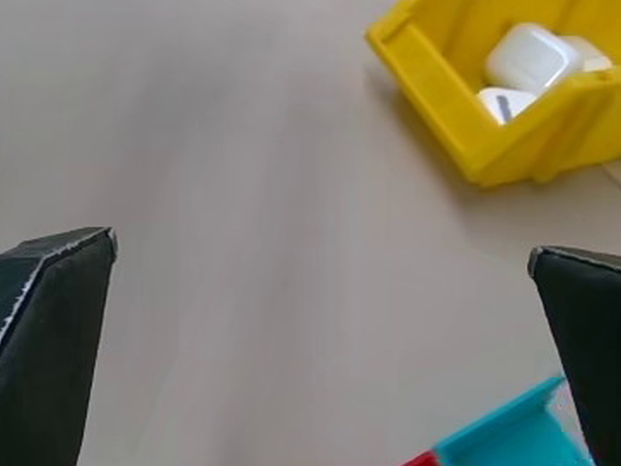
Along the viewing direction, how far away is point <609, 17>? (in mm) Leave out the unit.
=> 420
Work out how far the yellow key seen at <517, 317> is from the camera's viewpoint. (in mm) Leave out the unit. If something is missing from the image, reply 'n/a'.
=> n/a
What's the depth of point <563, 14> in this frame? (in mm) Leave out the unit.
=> 425
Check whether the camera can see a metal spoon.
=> No.
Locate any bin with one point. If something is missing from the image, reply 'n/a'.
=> <563, 60>
